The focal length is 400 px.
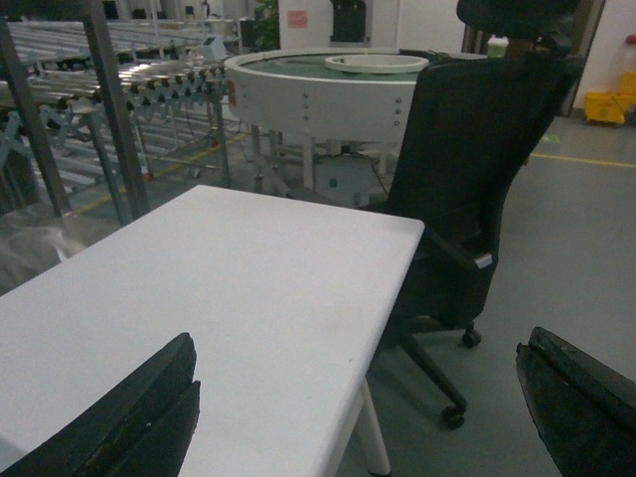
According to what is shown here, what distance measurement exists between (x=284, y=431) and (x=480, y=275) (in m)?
0.753

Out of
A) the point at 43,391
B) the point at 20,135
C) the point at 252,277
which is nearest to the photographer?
the point at 43,391

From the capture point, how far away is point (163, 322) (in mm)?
492

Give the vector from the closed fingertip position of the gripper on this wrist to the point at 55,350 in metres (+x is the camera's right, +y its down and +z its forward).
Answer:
(-0.315, 0.092, 0.349)

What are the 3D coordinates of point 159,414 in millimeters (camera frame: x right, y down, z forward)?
(-34, 34, 81)

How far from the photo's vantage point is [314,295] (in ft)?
1.762

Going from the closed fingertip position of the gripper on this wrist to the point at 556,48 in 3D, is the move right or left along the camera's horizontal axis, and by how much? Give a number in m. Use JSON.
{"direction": "right", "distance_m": 0.403}

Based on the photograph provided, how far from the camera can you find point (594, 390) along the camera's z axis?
0.078m

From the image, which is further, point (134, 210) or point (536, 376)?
point (134, 210)

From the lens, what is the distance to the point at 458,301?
3.316ft

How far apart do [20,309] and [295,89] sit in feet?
4.516

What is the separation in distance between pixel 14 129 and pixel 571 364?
1.780 meters

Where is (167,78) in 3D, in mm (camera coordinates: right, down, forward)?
(-819, -877, 2044)

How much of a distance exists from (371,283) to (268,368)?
0.198 meters

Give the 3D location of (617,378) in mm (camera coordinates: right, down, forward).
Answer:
(57, 25, 79)

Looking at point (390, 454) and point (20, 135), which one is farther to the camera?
point (20, 135)

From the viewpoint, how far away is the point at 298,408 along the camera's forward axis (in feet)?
1.248

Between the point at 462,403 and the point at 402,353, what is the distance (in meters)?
0.322

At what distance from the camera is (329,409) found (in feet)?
1.244

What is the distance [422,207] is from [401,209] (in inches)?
2.30

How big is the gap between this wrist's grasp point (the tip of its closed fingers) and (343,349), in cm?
36.0

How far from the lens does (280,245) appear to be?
0.651 m

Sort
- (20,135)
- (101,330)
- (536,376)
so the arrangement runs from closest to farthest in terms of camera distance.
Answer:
(536,376), (101,330), (20,135)

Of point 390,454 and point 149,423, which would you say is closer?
point 149,423

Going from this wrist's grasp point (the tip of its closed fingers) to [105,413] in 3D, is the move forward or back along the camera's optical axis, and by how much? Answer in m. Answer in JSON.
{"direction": "back", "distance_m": 0.029}

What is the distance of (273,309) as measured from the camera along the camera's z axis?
1.680ft

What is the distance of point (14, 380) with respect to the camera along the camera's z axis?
0.412m
